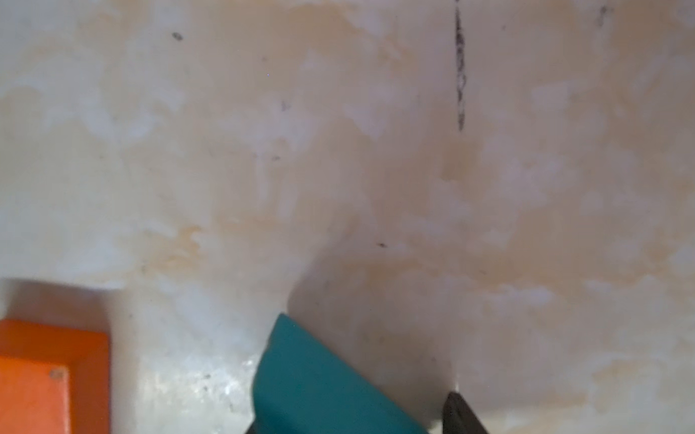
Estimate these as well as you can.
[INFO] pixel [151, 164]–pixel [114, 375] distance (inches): 2.3
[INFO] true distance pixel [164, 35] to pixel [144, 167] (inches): 1.2
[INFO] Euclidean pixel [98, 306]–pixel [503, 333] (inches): 4.5
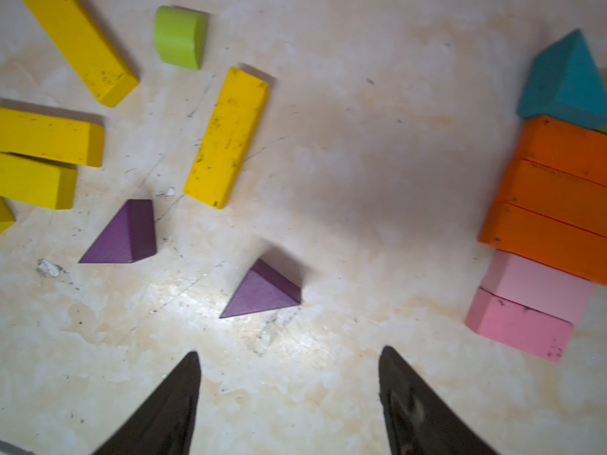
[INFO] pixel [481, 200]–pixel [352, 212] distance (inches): 3.8
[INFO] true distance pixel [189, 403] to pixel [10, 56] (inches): 11.1
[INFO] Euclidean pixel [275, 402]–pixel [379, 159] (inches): 7.7
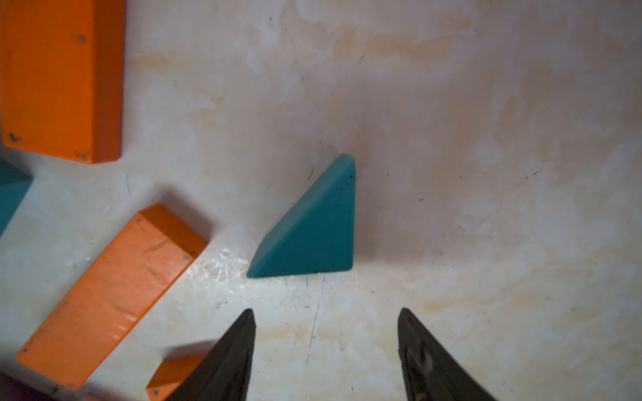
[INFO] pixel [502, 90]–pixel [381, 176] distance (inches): 2.8
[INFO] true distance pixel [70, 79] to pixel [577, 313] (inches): 11.5
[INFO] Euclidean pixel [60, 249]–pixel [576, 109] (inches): 10.3
